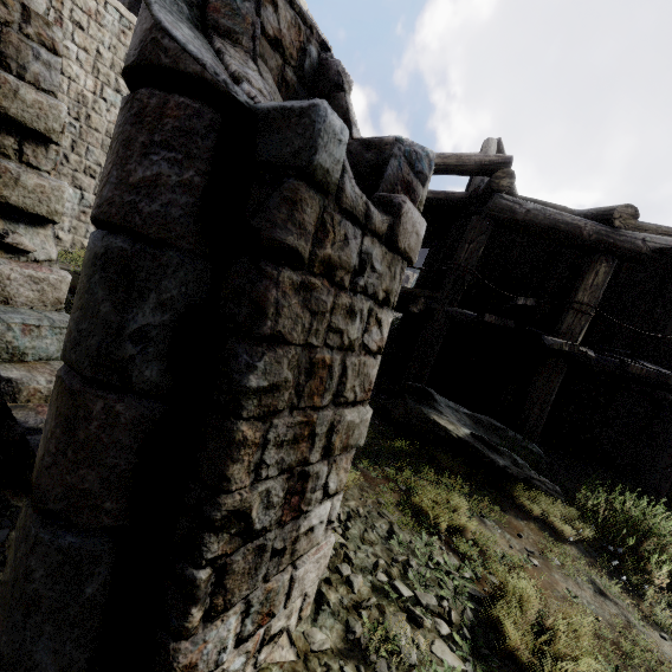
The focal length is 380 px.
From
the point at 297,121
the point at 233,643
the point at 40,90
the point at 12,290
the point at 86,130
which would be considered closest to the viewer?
the point at 297,121

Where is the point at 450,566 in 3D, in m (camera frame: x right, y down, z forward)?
(1.12, 2.25, 3.66)

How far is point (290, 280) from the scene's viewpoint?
1.57m

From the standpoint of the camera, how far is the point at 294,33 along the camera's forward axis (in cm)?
257

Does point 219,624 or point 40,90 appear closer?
point 219,624

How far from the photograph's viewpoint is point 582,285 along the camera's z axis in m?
6.96

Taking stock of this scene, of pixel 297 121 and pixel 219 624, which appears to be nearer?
pixel 297 121

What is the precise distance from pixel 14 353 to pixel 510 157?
8.20 metres

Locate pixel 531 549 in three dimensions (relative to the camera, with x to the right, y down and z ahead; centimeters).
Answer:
(235, 257, 451)

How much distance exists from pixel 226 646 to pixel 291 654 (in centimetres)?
73

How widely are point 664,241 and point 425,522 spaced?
21.3 ft

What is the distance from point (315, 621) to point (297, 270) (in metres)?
2.55

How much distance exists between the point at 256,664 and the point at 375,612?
108 cm

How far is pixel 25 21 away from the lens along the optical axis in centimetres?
443

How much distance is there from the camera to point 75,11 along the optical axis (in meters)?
9.39

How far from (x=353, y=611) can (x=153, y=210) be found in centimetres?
305

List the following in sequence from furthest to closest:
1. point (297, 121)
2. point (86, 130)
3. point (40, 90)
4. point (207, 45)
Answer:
point (86, 130) > point (40, 90) > point (207, 45) > point (297, 121)

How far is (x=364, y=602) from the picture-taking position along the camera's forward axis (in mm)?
2927

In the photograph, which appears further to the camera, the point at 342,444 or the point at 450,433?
the point at 450,433

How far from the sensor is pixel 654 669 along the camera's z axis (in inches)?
136

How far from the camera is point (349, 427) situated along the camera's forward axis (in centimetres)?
238

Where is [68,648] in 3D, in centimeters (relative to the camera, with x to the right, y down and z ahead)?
(-112, 131, 157)

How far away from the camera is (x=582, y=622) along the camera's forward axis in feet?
11.9
